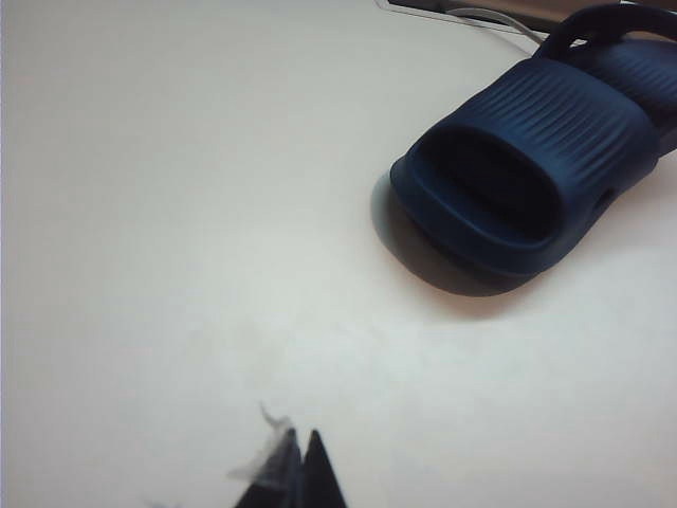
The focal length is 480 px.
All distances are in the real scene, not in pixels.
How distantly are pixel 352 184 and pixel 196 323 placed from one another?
0.437 feet

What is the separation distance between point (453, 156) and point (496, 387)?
5.19 inches

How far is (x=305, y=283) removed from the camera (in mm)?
231

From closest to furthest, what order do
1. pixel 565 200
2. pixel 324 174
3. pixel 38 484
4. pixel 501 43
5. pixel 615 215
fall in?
pixel 38 484 → pixel 565 200 → pixel 324 174 → pixel 615 215 → pixel 501 43

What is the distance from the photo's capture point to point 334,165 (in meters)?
0.301

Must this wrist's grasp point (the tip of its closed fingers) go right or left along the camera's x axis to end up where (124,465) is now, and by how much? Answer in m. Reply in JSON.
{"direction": "left", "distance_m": 0.065}

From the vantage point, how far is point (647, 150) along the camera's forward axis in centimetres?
28.0

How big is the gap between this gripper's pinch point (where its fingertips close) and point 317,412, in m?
0.097

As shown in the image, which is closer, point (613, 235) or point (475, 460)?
point (475, 460)

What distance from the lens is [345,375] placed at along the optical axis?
20.3 centimetres

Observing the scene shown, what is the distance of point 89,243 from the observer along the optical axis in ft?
0.711

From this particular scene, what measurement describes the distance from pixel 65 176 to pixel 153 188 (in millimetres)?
42

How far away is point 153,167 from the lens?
0.851 feet

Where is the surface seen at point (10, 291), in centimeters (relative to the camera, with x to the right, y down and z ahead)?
(-13.4, 1.4, 19.2)

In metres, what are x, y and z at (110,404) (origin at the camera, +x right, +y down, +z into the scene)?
(-0.085, 0.053, 0.172)

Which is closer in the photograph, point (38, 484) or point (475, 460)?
point (38, 484)

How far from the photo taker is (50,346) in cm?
18.1

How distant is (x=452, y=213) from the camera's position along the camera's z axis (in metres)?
0.235

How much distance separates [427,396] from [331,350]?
45 mm

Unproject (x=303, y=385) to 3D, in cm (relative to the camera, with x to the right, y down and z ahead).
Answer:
(-1.8, 5.3, 19.5)

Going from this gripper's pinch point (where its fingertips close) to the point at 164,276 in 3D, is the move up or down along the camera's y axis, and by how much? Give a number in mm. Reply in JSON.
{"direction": "up", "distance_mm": 28}

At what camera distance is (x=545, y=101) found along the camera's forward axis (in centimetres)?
27.9

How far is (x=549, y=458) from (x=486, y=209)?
0.127 m

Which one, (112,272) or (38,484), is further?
(112,272)

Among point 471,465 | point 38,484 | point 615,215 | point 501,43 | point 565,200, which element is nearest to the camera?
point 38,484

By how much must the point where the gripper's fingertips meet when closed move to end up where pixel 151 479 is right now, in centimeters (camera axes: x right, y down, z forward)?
(-5.5, 3.6, 6.5)

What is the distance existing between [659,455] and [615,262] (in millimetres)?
126
